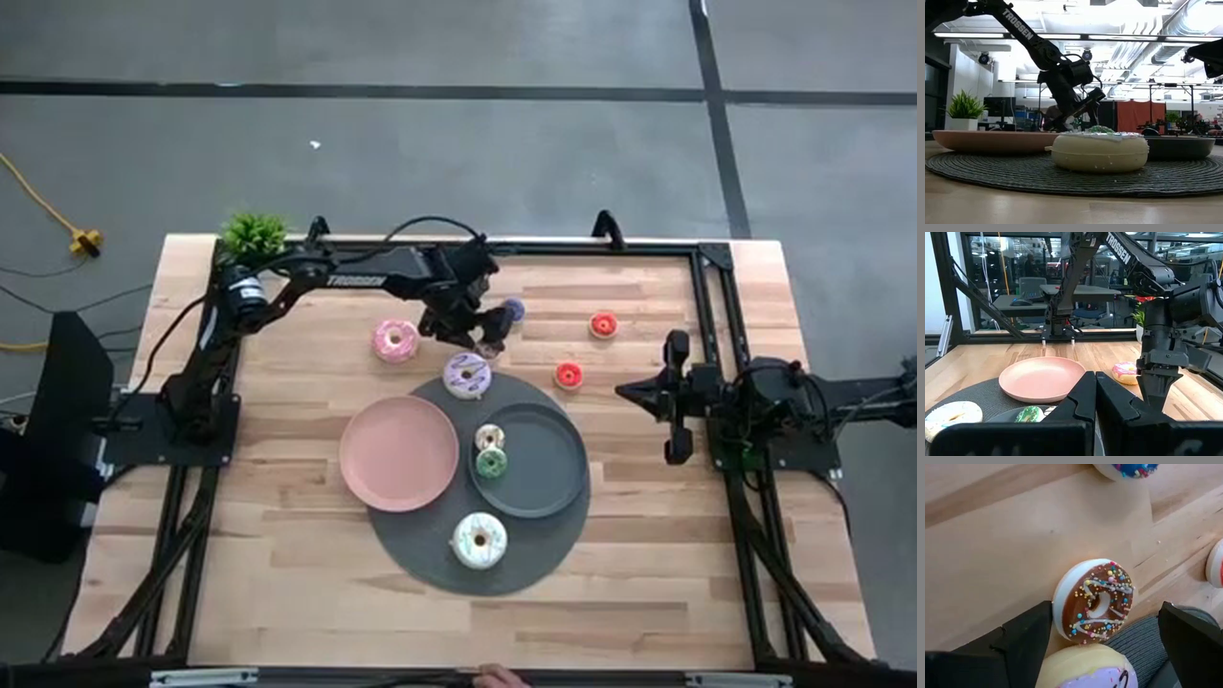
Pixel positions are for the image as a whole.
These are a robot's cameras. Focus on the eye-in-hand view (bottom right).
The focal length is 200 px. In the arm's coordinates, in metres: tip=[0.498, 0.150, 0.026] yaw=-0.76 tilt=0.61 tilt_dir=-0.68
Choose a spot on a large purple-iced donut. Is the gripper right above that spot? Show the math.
Large purple-iced donut: pixel (1082, 672)
Spot straight below the gripper: (1107, 612)
Offset right in the picture: about -0.023 m
Offset up in the picture: about -0.023 m
Picture right, in the arm's axes = (cos(yaw), sin(yaw)) = (cos(-0.76), sin(-0.76)) = (0.725, -0.689)
Picture up, in the arm's axes = (-sin(yaw), cos(yaw)) = (0.689, 0.725)
Move = offset right * picture right + offset up * picture up = -0.023 * (0.725, -0.689) + (-0.023) * (0.689, 0.725) = (-0.033, -0.001) m
Goal = tip + move = (0.498, 0.150) + (-0.033, -0.001) = (0.465, 0.149) m
Length of the move = sqrt((-0.033)^2 + (-0.001)^2) = 0.033 m
Lined up (within 0.02 m)? 0.033 >= 0.02, so no
